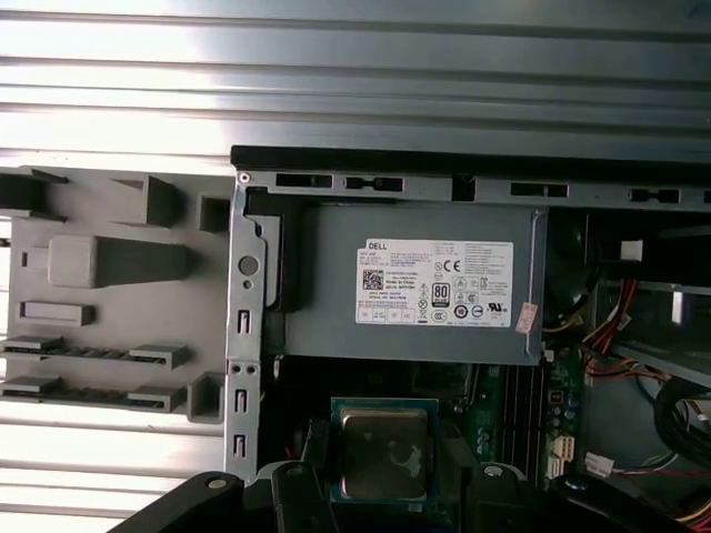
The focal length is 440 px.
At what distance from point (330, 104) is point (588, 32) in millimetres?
228

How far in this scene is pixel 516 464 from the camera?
35.9 cm

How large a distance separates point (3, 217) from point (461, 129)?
1.340ft

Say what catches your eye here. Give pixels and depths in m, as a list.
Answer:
- held cpu (383, 450): 0.151 m

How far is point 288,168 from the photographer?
0.209 metres

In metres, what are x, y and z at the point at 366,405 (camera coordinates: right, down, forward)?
(0.004, 0.047, 0.153)

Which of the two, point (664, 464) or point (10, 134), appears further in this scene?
point (10, 134)

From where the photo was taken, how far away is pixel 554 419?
0.348 m

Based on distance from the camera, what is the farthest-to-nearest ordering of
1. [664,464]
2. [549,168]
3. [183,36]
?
[183,36] → [664,464] → [549,168]

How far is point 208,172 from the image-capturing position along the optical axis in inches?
15.00

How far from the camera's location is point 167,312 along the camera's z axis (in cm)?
37.8

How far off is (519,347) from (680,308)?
23.2 centimetres

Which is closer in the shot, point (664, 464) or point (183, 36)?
point (664, 464)

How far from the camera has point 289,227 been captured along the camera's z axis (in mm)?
210

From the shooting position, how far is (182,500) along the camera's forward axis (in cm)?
9.5

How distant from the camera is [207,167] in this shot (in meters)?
0.381

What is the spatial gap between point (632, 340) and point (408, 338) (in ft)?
0.777

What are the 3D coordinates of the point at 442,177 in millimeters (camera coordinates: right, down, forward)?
(41, -45, 209)
